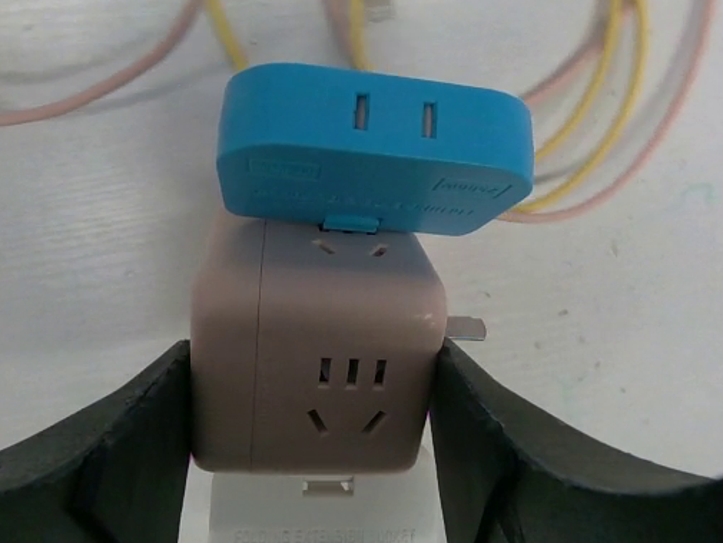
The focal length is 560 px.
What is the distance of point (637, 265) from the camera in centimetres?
21.1

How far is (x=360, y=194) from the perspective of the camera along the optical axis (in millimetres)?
118

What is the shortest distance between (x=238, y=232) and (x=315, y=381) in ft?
0.131

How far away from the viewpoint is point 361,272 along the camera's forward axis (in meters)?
0.126

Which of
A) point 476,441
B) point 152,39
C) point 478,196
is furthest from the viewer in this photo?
point 152,39

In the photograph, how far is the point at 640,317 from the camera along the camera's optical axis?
22.1 centimetres

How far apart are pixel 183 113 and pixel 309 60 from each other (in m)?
0.039

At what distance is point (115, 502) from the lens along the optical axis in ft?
0.266

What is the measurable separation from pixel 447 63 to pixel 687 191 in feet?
0.344

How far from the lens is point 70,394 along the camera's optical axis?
0.603ft

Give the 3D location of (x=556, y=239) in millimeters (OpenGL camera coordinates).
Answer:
(69, 11, -199)

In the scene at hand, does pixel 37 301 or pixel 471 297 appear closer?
pixel 37 301

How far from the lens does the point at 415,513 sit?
157mm

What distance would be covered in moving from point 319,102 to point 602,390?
7.43 inches

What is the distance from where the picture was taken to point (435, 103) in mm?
103

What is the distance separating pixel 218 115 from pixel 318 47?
0.113 ft

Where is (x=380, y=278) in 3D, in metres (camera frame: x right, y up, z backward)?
(0.004, -0.002, -0.126)

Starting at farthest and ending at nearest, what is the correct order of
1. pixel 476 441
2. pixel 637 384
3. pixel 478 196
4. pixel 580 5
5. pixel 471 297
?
pixel 637 384 > pixel 471 297 > pixel 580 5 > pixel 478 196 > pixel 476 441

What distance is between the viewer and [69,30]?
0.464 feet

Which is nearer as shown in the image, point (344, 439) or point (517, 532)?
point (517, 532)

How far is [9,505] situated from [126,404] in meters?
0.042

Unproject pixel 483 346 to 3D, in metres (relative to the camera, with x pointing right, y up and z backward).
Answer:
(0.045, -0.028, -0.211)

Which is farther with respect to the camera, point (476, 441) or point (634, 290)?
point (634, 290)
